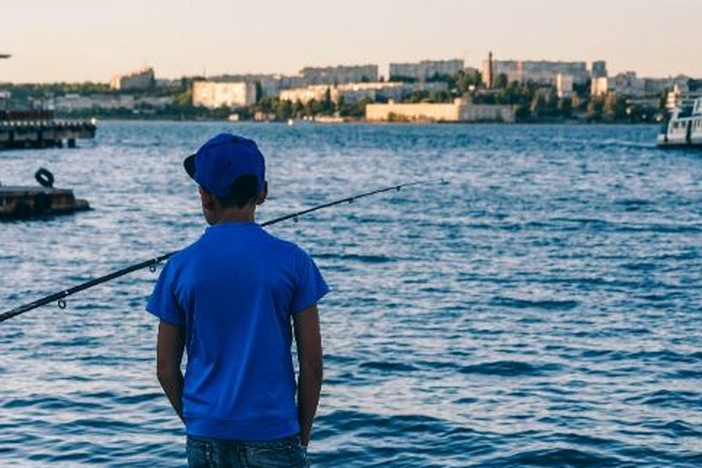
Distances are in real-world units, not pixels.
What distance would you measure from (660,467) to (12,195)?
39597 mm

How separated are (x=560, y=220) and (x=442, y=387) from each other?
3690 cm

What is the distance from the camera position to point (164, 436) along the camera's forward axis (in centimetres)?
1449

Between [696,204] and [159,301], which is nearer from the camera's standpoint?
[159,301]

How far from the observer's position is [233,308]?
4371 mm

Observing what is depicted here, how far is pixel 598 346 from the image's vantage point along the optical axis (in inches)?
865

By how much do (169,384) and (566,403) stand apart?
12.9 metres

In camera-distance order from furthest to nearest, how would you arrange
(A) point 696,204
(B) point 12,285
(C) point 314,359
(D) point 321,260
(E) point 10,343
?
(A) point 696,204 → (D) point 321,260 → (B) point 12,285 → (E) point 10,343 → (C) point 314,359

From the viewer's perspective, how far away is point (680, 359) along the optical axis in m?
20.7

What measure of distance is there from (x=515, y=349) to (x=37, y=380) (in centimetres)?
721

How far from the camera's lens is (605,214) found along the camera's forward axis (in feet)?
188

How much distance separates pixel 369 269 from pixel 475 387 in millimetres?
17624

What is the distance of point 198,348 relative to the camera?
446 centimetres

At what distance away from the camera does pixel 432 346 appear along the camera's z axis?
71.9 ft

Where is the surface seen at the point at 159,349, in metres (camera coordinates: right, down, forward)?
(-0.59, 0.36, 4.50)

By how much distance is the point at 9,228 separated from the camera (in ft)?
152

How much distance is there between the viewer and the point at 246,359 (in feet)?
14.4

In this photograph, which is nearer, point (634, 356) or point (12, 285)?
point (634, 356)

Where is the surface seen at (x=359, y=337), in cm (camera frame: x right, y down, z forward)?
(13, 163, 2290)

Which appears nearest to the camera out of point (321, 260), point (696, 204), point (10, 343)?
point (10, 343)

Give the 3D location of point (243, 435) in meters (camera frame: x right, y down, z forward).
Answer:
(-0.32, 0.61, 4.39)

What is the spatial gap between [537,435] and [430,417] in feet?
4.75

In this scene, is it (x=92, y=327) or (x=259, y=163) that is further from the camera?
(x=92, y=327)
